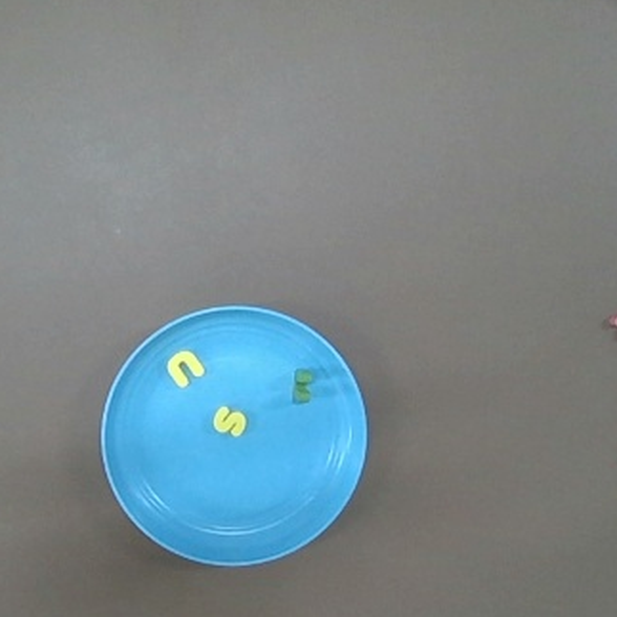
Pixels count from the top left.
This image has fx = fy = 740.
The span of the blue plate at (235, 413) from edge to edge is 7.7 inches.
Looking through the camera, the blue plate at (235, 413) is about 22.2 inches away.
